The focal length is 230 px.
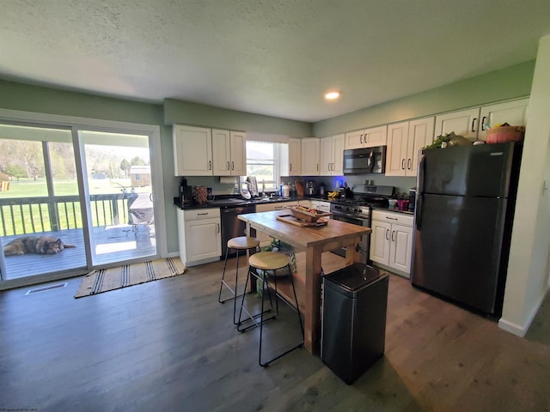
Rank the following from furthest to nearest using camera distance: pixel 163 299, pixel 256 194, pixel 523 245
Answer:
1. pixel 256 194
2. pixel 163 299
3. pixel 523 245

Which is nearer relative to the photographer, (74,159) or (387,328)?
(387,328)

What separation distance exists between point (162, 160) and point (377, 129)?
3.43 meters

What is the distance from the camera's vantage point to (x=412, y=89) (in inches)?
116

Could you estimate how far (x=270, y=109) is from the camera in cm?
383

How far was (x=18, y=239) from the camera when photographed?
2973 millimetres

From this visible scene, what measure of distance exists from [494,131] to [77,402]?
391 cm

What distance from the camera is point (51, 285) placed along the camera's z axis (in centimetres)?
295

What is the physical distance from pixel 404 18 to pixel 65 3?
222 centimetres

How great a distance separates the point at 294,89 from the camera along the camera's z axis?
2936 mm

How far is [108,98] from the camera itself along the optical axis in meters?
3.19

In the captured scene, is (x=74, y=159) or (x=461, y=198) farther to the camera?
(x=74, y=159)

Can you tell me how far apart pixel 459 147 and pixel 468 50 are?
850mm

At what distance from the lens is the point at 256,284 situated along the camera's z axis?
2781mm

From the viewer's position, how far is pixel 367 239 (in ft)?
11.5

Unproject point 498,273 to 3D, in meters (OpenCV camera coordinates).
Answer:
(2.12, 0.64, 2.16)

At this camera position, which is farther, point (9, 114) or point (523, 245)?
point (9, 114)

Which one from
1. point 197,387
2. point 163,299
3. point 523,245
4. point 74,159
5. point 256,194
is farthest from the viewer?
point 256,194

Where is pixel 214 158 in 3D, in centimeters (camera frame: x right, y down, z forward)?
(-99, -78, 375)

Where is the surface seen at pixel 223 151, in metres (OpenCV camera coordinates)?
(-0.86, -0.91, 3.83)

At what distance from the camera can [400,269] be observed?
10.3 ft

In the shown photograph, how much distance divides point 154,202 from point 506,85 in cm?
472

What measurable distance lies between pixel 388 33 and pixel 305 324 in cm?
239
